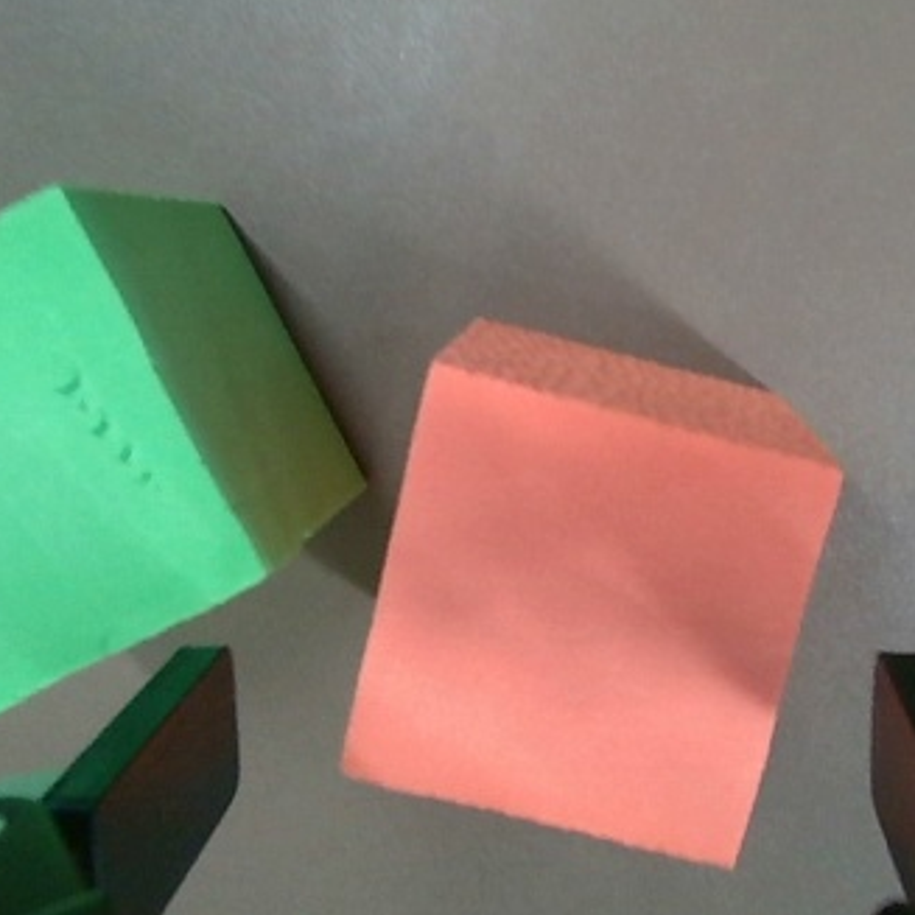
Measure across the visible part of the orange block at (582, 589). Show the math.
Actual size ≈ 5.8 cm
Endpoints: (393, 542), (792, 642)
Size in pixels = √((792 - 393)² + (642 - 542)²) = 411 px
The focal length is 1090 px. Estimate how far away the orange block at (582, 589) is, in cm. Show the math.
Depth = focal length × actual size / size in pixels = 1090 × 5.8 / 411 = 15.4 cm
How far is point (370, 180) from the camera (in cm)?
20.7
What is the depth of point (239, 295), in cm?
19.4
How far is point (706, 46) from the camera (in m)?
0.21
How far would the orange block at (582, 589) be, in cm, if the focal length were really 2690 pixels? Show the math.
Depth = focal length × actual size / size in pixels = 2690 × 5.8 / 411 = 38.0 cm
